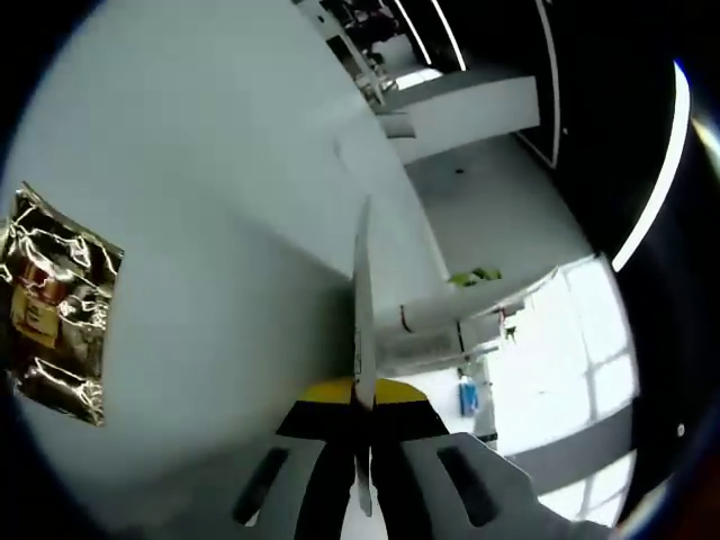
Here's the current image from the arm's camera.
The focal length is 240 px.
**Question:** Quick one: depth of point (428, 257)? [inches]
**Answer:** I'd say 31.4 inches.

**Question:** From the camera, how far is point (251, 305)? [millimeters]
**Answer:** Around 110 millimeters.

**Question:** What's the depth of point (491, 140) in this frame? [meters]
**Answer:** Close to 2.982 meters.

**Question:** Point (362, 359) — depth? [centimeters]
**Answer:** Roughly 11.3 centimeters.

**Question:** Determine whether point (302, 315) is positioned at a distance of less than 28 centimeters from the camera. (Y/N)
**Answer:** Y

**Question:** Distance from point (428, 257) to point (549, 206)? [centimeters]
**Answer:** They're about 264.6 centimeters apart.

